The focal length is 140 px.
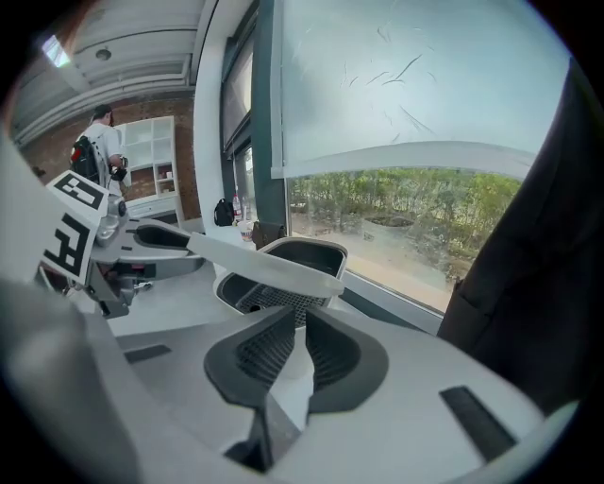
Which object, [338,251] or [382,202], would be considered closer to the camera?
[338,251]

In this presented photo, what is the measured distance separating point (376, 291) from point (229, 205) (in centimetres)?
127.5

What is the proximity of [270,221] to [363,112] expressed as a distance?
526 millimetres

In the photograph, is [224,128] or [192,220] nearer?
[224,128]

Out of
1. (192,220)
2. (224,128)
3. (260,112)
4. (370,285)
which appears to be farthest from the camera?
(192,220)

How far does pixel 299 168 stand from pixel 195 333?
554 millimetres

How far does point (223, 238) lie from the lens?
3.103 feet

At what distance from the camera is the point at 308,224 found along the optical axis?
609 millimetres

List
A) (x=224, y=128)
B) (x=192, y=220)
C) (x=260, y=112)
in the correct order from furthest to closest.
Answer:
(x=192, y=220), (x=224, y=128), (x=260, y=112)

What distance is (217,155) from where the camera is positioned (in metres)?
1.12

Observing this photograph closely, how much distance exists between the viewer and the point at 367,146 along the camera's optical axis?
0.29m

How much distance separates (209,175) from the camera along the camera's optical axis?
1.14 meters

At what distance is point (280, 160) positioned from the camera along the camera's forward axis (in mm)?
570

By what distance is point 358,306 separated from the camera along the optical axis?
35.0cm

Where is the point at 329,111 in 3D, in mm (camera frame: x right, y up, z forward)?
(87, 378, 334)

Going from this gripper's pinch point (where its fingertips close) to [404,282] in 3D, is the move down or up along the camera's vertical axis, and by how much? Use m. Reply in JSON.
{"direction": "down", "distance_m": 0.063}

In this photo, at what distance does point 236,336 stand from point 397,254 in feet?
1.33

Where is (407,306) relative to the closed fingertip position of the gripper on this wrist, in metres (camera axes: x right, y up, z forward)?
(0.269, -0.113, 0.177)

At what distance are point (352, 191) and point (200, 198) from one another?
4.431 feet

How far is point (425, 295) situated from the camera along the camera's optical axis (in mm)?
281

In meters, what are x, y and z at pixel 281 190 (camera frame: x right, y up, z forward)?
(-0.085, 0.218, 0.619)

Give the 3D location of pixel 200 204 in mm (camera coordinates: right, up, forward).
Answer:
(-945, 325, 1171)

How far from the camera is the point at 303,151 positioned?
1.540 feet

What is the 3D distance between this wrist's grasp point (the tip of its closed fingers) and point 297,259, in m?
0.26

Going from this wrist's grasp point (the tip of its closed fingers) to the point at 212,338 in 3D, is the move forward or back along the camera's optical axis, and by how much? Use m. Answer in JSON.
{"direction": "back", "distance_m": 0.056}

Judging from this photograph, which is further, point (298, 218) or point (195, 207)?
point (195, 207)

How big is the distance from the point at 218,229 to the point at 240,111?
1072 millimetres
